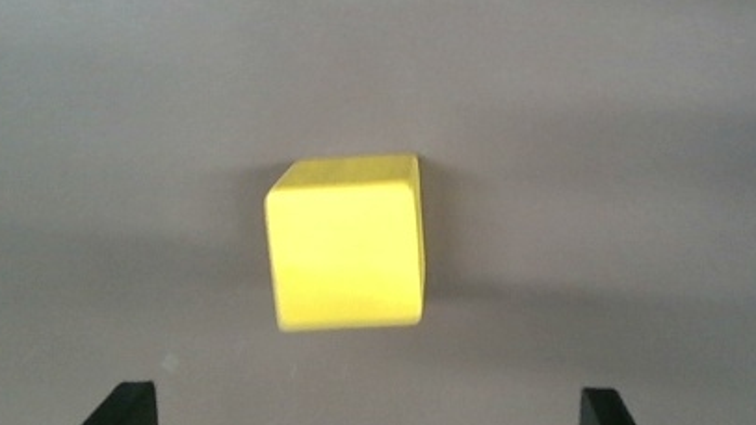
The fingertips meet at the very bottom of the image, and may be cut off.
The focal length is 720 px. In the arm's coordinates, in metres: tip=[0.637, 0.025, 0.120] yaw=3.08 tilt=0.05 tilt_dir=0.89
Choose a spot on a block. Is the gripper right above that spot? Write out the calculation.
Block: pixel (348, 242)
Where the gripper would land: (394, 286)
Offset right in the picture ≈ -0.016 m
Offset up in the picture ≈ 0.016 m
Picture right, in the arm's axes = (cos(yaw), sin(yaw)) = (cos(3.08), sin(3.08)) = (-0.998, 0.062)
Picture up, in the arm's axes = (-sin(yaw), cos(yaw)) = (-0.062, -0.998)
Move = offset right × picture right + offset up × picture up = -0.016 × (-0.998, 0.062) + 0.016 × (-0.062, -0.998) = (0.015, -0.017) m
Target = tip + move = (0.637, 0.025) + (0.015, -0.017) = (0.652, 0.008) m
Length of the move = √(0.015² + (-0.017)²) = 0.023 m
Lined up (within 0.02 m)? 0.023 ≥ 0.02, so no
